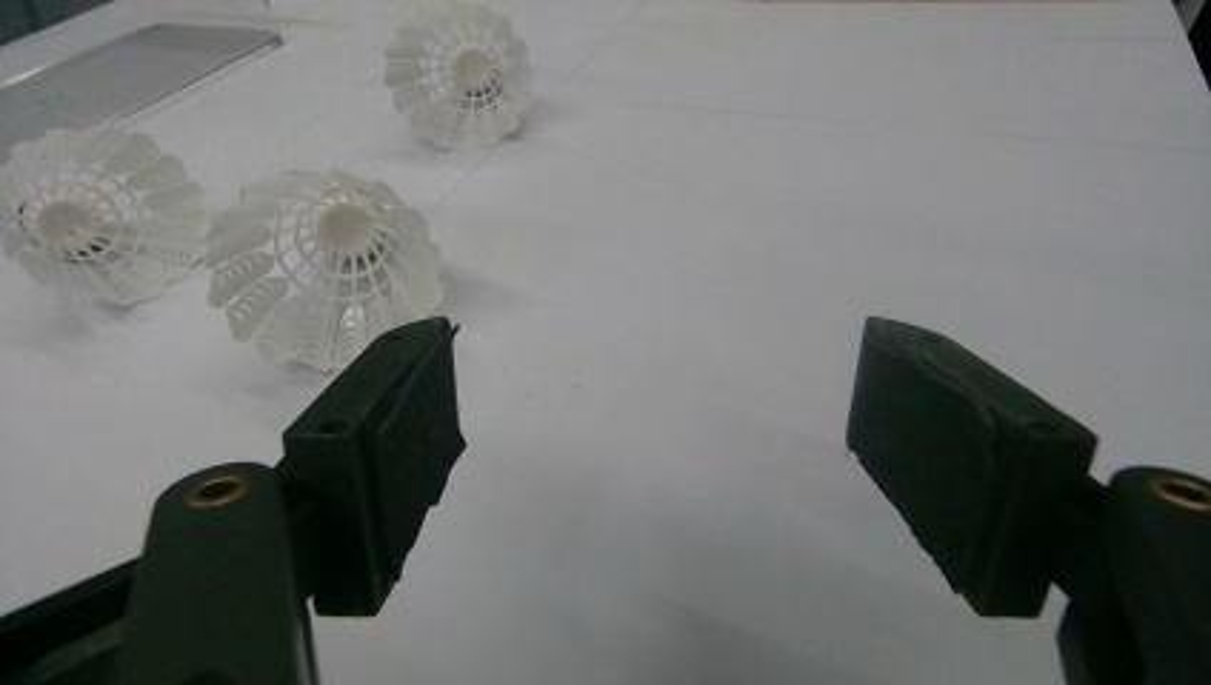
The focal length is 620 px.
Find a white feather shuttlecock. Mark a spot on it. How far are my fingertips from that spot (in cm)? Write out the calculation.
Where the fingertips would meet: pixel (653, 378), depth: about 11.2 cm
White feather shuttlecock: pixel (321, 249), depth: about 18.5 cm
Forward = object depth - fingertip depth = 18.5 - 11.2 = 7.3 cm
Right of the fingertips: about -9.3 cm
Down from the fingertips: about -3.4 cm
Total distance = sqrt(forward^2 + right^2 + down^2) = sqrt(7.3^2 + (-9.3)^2 + (-3.4)^2) = 12.3 cm
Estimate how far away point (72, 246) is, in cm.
21.7
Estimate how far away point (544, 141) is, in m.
0.286
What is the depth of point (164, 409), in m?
0.190
